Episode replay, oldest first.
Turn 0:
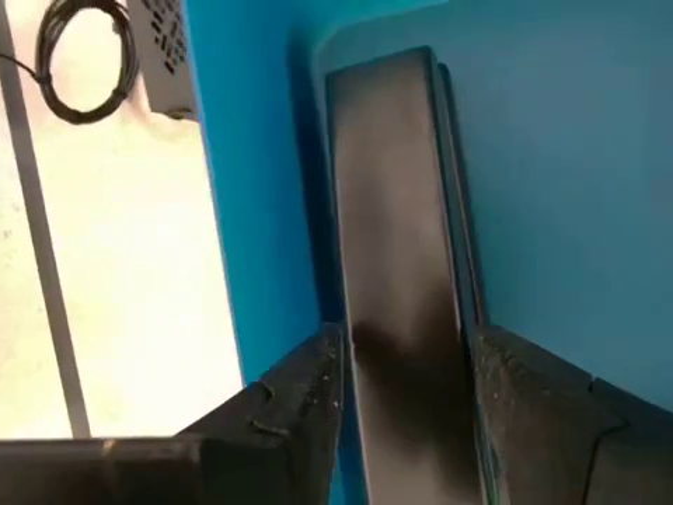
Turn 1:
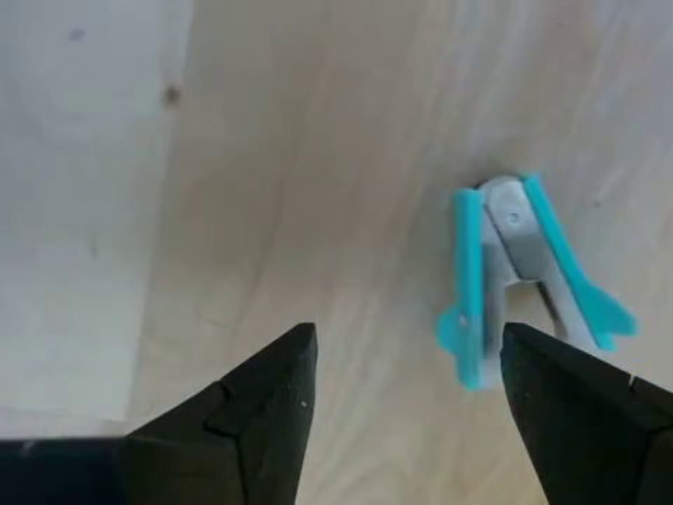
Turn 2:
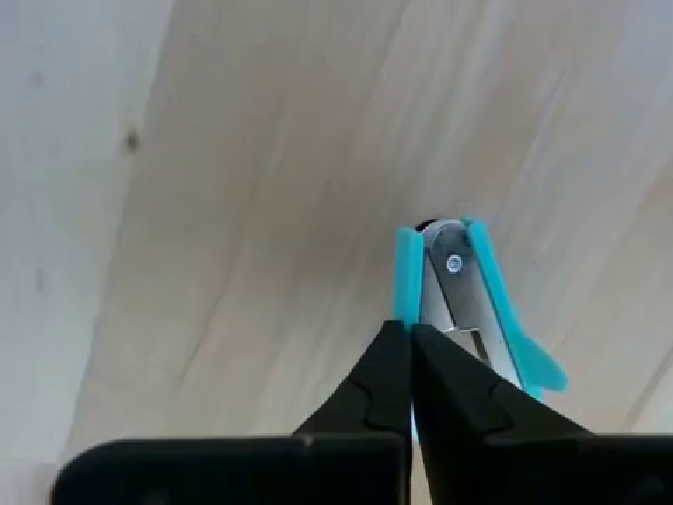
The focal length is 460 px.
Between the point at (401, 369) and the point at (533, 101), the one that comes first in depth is the point at (401, 369).
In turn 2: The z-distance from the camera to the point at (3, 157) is 10 centimetres.
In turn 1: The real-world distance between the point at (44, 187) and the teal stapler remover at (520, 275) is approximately 12 centimetres.
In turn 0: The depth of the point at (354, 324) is 12 centimetres.
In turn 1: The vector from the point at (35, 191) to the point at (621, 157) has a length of 15 centimetres.
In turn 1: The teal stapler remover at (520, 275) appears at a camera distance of 12 centimetres.
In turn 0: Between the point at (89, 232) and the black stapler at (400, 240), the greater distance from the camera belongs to the point at (89, 232).
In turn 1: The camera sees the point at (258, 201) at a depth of 12 centimetres.
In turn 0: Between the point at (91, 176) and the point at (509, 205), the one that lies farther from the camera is the point at (91, 176).
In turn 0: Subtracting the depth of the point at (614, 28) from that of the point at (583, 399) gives -7 centimetres.
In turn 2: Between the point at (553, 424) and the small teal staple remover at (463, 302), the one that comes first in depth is the point at (553, 424).
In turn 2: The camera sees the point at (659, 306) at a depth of 16 centimetres.
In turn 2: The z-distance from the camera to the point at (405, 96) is 11 centimetres.
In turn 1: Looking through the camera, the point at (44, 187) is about 11 centimetres away.
